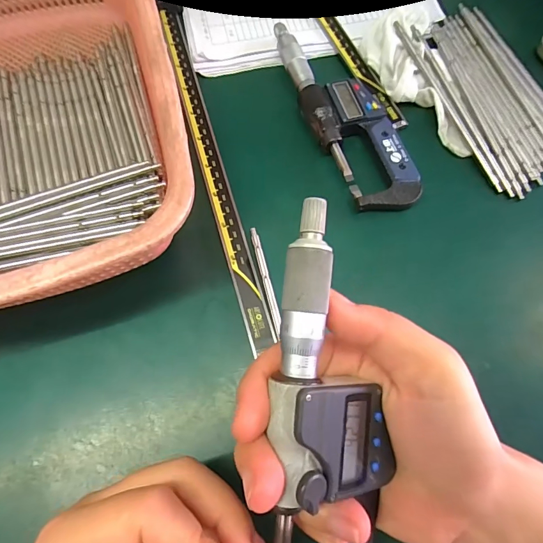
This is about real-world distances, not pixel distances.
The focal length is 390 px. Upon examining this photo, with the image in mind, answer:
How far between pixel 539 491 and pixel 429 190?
20.4 cm

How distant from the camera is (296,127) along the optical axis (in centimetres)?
31.1

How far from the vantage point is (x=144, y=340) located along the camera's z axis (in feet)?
0.81

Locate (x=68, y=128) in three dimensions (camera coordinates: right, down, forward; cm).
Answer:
(-14.8, -10.4, 28.4)

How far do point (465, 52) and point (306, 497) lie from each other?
1.149ft

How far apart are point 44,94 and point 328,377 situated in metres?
0.29

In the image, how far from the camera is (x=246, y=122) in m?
0.31

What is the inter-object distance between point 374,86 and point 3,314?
313 mm

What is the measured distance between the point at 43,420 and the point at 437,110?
0.34 m

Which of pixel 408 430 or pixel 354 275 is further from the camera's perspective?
pixel 354 275

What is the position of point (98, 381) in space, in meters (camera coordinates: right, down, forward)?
(-0.108, 0.068, 0.244)

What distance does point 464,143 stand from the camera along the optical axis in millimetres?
294

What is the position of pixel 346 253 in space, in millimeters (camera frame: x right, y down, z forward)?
(53, -12, 276)

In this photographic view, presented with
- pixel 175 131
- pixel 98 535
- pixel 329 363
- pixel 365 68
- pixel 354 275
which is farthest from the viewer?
pixel 365 68

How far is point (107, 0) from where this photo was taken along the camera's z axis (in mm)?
325

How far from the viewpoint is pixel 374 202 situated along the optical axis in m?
0.27

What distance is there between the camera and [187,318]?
9.86 inches

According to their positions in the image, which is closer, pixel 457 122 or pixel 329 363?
pixel 329 363

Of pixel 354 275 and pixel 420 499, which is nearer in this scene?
pixel 420 499

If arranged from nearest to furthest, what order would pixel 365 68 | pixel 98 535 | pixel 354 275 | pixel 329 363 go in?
pixel 98 535 → pixel 329 363 → pixel 354 275 → pixel 365 68

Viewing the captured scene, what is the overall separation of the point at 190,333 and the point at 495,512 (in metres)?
0.18

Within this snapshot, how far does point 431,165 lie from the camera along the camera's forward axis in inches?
11.67

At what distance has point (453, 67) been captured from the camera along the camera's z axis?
311 mm
